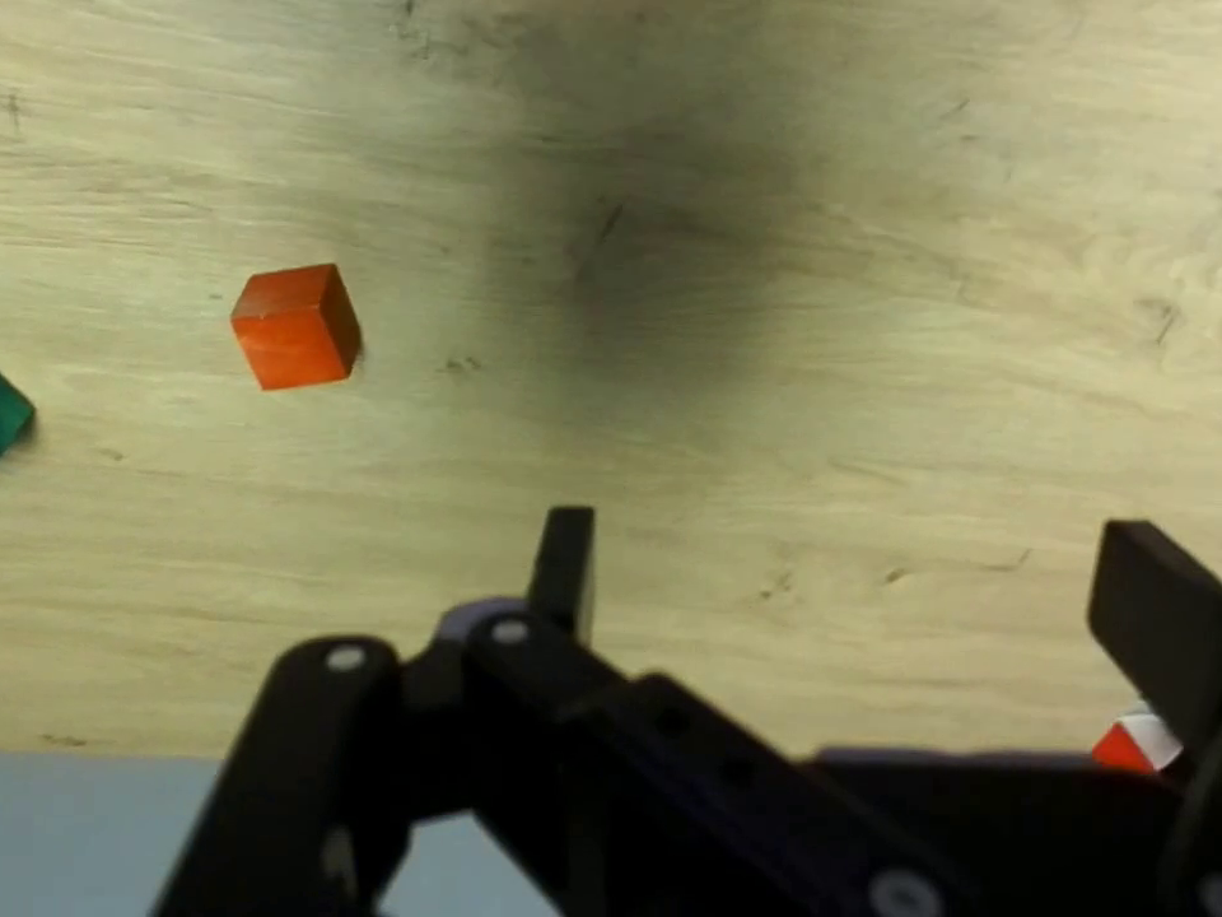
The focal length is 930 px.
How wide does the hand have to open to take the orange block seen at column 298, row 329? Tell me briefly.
I'd put it at 5.2 centimetres.

